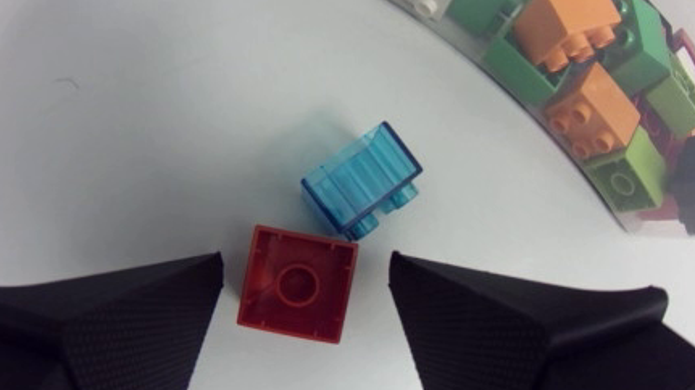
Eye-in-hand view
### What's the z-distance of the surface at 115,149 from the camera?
roughly 12.7 centimeters

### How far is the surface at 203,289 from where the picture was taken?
roughly 9.8 centimeters

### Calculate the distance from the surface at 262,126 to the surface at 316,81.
roughly 2.8 centimeters

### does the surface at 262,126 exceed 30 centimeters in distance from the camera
no

